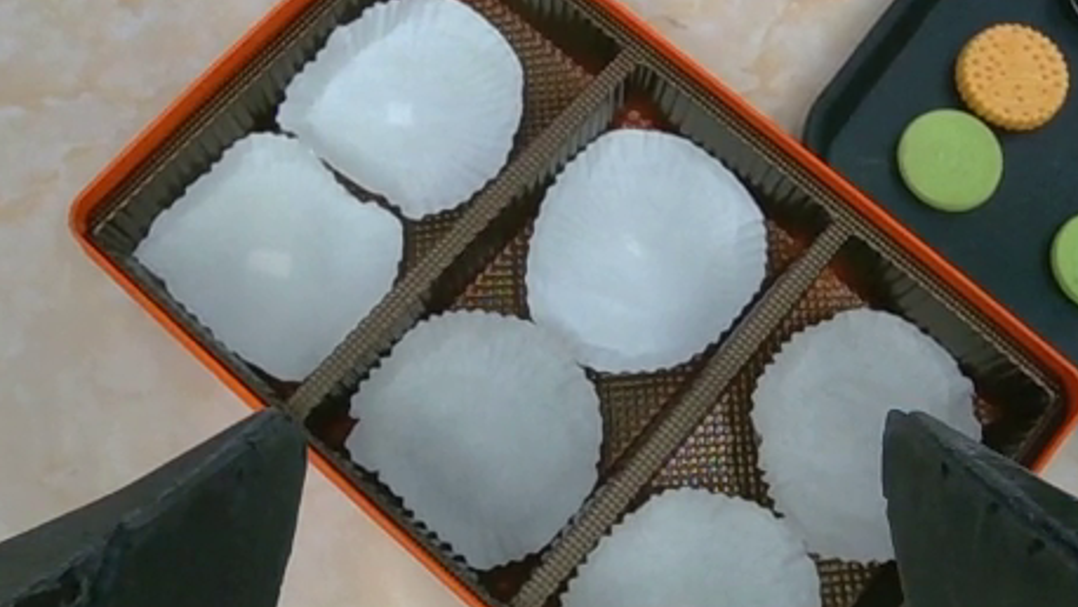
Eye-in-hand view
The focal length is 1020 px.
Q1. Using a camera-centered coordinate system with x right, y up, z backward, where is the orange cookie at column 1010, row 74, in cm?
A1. (18.3, 10.0, -44.0)

